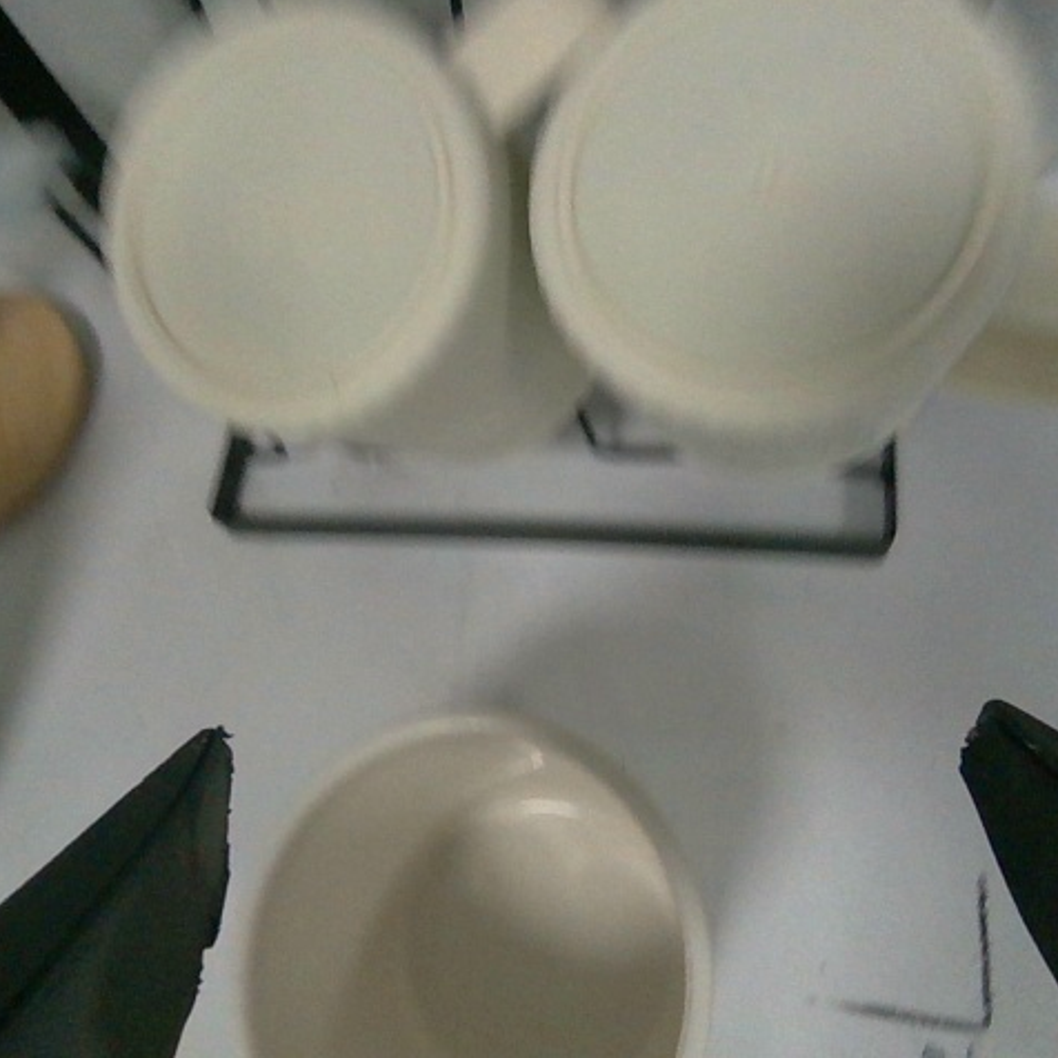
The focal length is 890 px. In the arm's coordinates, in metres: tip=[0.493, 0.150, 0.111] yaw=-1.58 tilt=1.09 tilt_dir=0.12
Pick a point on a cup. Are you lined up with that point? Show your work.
Cup: at (476, 896)
Where the gripper would land if it went straight down: (657, 924)
Error right in the picture ≈ -0.049 m
Error up in the picture ≈ 0.009 m
Picture right, in the arm's axes = (cos(yaw), sin(yaw)) = (cos(-1.58), sin(-1.58)) = (-0.009, -1.000)
Picture up, in the arm's axes = (-sin(yaw), cos(yaw)) = (1.000, -0.009)
Move = error right * picture right + error up * picture up = -0.049 * (-0.009, -1.000) + 0.009 * (1.000, -0.009) = (0.009, 0.049) m
New position = tip + move = (0.493, 0.150) + (0.009, 0.049) = (0.502, 0.199) m
Length of the move = sqrt(0.009^2 + 0.049^2) = 0.050 m
Lined up (within 0.02 m)? 0.050 >= 0.02, so no
